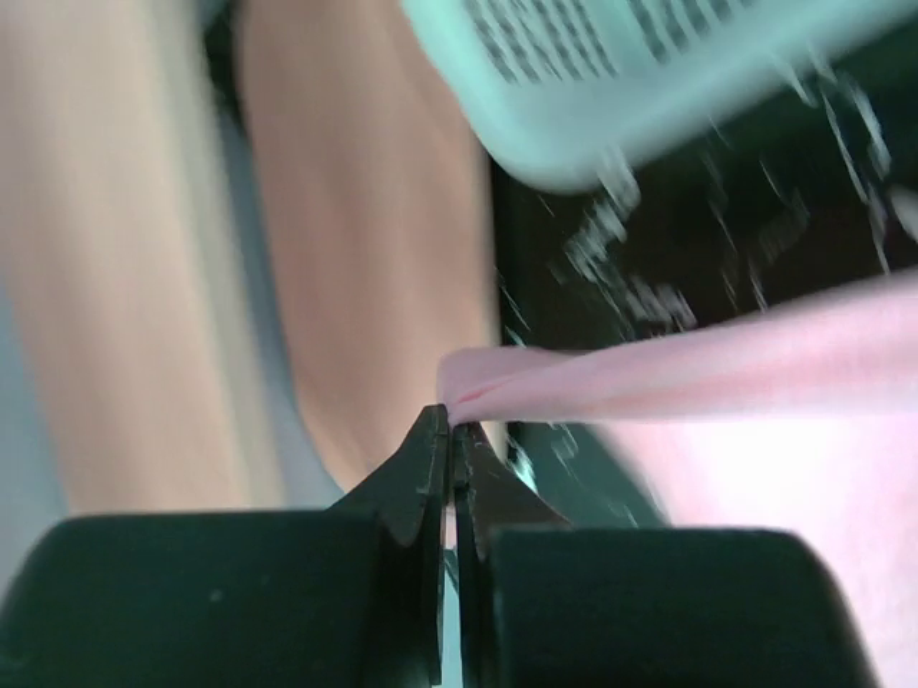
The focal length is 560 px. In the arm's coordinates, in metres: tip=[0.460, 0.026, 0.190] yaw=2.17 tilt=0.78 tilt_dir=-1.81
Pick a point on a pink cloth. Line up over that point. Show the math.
Pink cloth: pixel (772, 419)
Spot straight below the gripper: (646, 299)
Error right in the picture ≈ 0.069 m
Error up in the picture ≈ -0.034 m
Picture right, in the arm's axes = (cos(yaw), sin(yaw)) = (cos(2.17), sin(2.17)) = (-0.564, 0.826)
Picture up, in the arm's axes = (-sin(yaw), cos(yaw)) = (-0.826, -0.564)
Move = error right × picture right + error up × picture up = 0.069 × (-0.564, 0.826) + (-0.034) × (-0.826, -0.564) = (-0.011, 0.076) m
Goal = tip + move = (0.460, 0.026) + (-0.011, 0.076) = (0.449, 0.102) m
Distance to move = √((-0.011)² + 0.076²) = 0.077 m
Already lined up (within 0.02 m)? 0.077 ≥ 0.02, so no
